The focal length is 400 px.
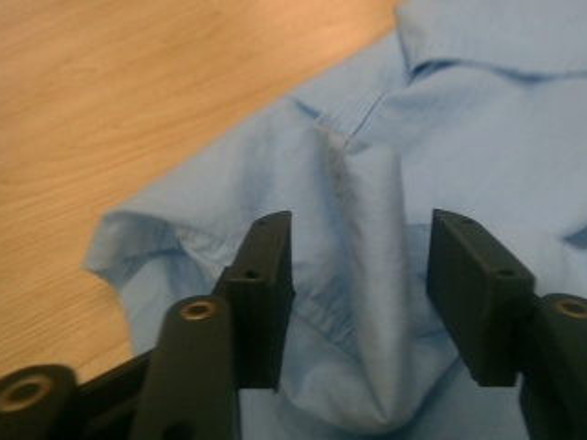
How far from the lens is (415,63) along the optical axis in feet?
0.49

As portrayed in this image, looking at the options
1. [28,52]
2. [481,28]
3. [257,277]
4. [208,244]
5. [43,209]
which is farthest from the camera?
[28,52]

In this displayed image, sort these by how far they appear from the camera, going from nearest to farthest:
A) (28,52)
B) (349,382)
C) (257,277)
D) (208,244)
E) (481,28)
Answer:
(257,277) < (349,382) < (208,244) < (481,28) < (28,52)

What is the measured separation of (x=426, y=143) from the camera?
0.13 m

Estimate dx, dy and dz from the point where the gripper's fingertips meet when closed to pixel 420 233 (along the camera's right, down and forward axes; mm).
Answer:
(20, -2, 4)

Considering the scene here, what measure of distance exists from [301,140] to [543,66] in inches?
3.50

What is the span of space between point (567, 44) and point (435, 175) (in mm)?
76

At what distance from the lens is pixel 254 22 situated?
0.21 meters

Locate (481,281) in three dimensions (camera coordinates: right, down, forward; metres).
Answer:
(0.035, 0.011, 0.071)

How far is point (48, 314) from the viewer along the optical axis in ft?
0.48

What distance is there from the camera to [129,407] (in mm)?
62

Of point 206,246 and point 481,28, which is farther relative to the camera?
point 481,28

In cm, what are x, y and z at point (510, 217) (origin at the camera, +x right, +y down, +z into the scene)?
(6.2, -0.1, 10.8)

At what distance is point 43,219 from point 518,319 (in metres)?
0.17

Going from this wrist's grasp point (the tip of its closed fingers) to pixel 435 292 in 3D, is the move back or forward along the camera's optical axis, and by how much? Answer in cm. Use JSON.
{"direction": "back", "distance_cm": 1.9}

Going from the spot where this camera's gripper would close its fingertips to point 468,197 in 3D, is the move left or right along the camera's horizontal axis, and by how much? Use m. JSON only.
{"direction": "right", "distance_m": 0.034}

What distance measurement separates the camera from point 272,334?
7.3 cm

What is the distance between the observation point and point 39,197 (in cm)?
17.5

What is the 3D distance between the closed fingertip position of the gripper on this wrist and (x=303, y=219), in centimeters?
2.1

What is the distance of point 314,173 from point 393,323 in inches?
2.38

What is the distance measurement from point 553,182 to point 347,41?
4.86 inches

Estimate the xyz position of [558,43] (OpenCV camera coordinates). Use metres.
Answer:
(0.098, -0.065, 0.139)

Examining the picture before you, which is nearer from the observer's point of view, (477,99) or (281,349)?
(281,349)

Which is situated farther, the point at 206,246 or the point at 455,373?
the point at 206,246

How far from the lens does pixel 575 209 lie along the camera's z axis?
0.342 feet

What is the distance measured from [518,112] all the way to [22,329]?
18.6 cm

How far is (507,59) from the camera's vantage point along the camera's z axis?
136 millimetres
